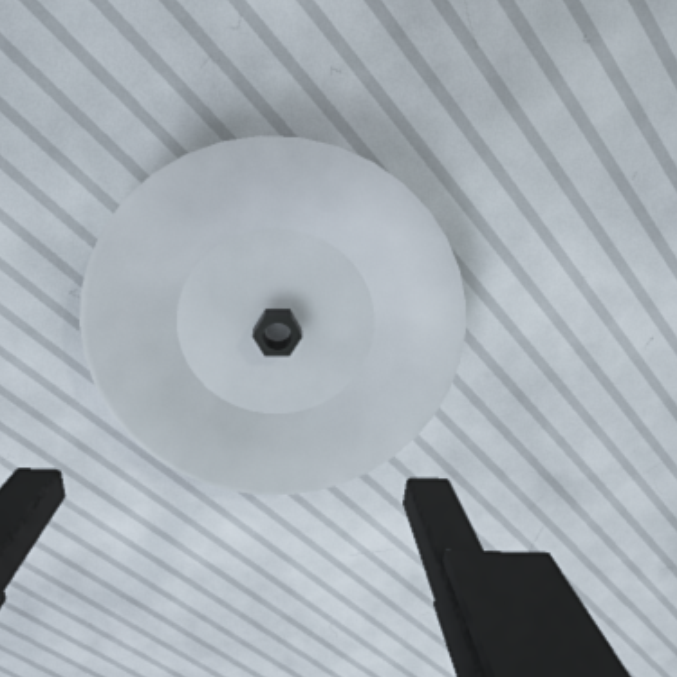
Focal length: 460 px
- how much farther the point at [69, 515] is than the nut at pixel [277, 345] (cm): 3.4
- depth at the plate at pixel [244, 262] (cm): 19.6
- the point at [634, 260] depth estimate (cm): 22.2
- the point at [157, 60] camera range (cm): 16.7
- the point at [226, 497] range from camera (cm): 24.7
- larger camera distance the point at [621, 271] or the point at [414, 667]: point at [414, 667]
